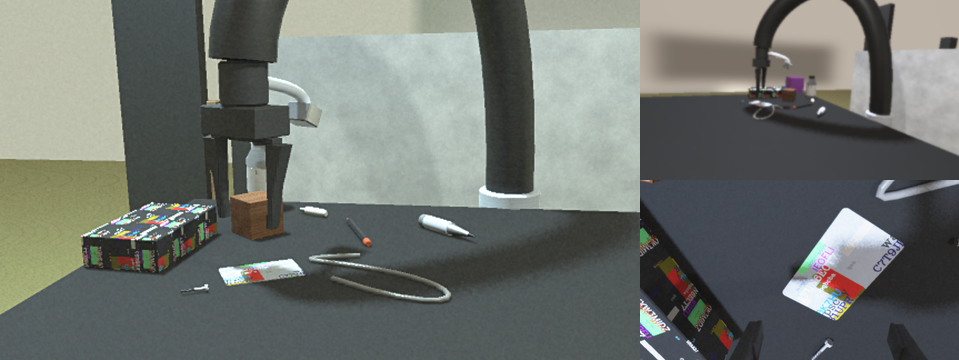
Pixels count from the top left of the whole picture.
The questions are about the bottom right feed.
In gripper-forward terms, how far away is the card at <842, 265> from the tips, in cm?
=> approx. 5.4 cm
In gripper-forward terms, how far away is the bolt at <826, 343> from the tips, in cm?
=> approx. 5.1 cm
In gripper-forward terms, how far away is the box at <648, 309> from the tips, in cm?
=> approx. 1.8 cm
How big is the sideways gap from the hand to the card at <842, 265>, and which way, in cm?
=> right by 1.6 cm
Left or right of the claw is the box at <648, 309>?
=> left
